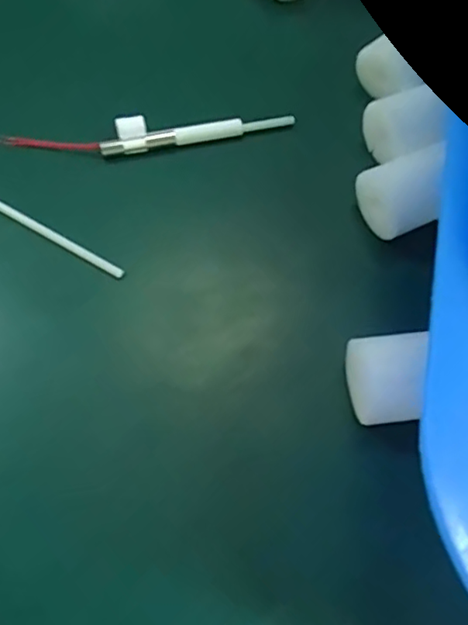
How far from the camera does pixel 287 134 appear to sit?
0.619 ft

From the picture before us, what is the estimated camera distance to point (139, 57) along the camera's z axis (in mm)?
260

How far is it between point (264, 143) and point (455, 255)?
0.324 feet

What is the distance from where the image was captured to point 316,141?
19.1cm

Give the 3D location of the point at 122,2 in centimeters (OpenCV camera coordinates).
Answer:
(-4.6, -12.9, 23.8)

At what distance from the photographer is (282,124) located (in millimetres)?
185

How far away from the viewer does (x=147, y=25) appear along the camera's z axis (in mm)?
248

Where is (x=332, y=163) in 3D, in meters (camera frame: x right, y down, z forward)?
(0.033, -0.050, 0.196)

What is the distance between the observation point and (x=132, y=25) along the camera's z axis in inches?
9.72

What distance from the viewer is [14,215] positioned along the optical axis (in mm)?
167

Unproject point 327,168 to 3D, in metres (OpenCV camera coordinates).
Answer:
(0.032, -0.049, 0.196)

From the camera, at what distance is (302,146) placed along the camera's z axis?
19.2 cm

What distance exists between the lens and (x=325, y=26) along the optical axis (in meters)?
0.211
